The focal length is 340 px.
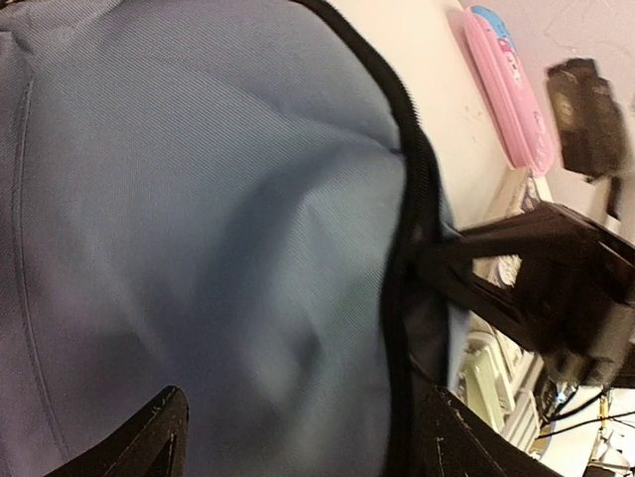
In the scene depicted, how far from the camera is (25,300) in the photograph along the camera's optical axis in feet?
0.327

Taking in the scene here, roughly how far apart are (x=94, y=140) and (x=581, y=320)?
227 mm

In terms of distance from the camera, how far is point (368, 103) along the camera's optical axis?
0.142 metres

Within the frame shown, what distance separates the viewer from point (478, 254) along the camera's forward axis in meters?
0.141

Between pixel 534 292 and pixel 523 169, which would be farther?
pixel 523 169

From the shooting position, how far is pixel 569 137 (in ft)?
0.410

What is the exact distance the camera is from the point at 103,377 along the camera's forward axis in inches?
4.40

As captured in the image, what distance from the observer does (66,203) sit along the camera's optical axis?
0.370 feet

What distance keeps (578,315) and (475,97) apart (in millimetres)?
288

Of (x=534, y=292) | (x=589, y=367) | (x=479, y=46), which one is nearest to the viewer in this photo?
(x=589, y=367)

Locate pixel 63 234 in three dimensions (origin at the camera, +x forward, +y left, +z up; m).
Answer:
(0.111, 0.098, -0.001)

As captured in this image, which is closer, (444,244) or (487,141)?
(444,244)

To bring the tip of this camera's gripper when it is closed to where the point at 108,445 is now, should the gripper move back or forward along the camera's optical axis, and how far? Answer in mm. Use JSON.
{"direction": "back", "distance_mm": 38}

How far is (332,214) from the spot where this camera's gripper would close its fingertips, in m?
0.081

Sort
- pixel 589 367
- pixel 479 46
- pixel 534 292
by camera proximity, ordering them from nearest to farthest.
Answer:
pixel 589 367 < pixel 534 292 < pixel 479 46

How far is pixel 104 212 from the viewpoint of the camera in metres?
0.121

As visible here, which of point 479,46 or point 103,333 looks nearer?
point 103,333

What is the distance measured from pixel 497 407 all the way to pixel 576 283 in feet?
0.610

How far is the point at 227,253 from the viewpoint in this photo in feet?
0.477

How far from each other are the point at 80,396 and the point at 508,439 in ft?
1.253

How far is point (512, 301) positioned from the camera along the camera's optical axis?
0.151 meters

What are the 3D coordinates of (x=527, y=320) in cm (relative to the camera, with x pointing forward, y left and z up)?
(13.3, -10.3, -4.1)

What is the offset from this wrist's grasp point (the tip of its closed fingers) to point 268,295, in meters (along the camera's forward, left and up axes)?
(0.054, 0.018, 0.024)

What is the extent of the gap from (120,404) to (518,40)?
561 mm

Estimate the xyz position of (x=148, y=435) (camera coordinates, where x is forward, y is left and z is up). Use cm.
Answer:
(6.6, 3.9, -4.9)

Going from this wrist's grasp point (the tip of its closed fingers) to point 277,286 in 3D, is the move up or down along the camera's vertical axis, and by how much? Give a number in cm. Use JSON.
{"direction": "up", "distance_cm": 2.8}

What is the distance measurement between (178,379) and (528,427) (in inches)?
15.58
